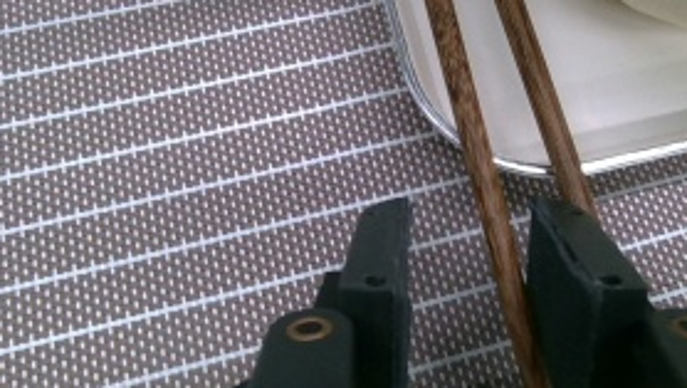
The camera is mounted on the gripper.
Q1. Camera distance of the small white plate at (631, 112)? Report lengths in centimeters. Digits only.
A1. 12.3

Q2. Camera distance of the spot at pixel (535, 70)? Report lengths in centimeters. Digits only.
A2. 9.3

Q3. Camera distance of the spot at pixel (149, 3)? Report lengths in centimeters. Digits only.
A3. 14.4

Q4. Camera distance of the spot at pixel (147, 238)? Report lengths in centimeters. Digits only.
A4. 12.5

Q5. Camera distance of the spot at pixel (35, 174)? Report lengths in centimeters. Digits only.
A5. 13.2

Q6. Camera distance of the spot at pixel (70, 302)? Report lengths in centimeters. Digits only.
A6. 12.2

Q7. Give me the range from the camera to the spot at pixel (149, 142). Report lengths in centimeters. Digits only.
A7. 13.2

Q8. What distance is the spot at pixel (386, 109) from the camera at? Report lengths in centimeters. Digits only.
A8. 13.0

